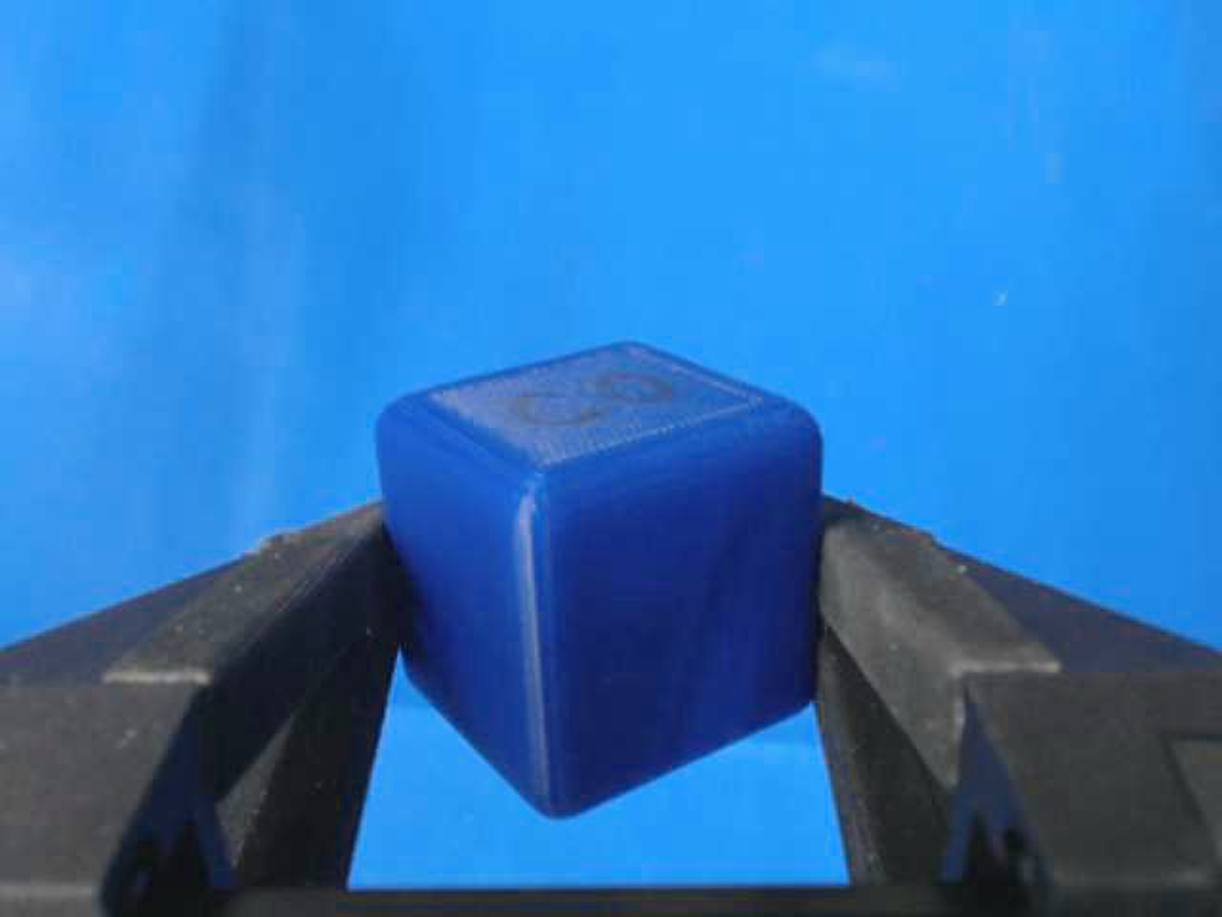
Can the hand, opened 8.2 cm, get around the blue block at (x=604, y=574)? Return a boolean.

true

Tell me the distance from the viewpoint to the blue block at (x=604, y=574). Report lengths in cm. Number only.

12.0

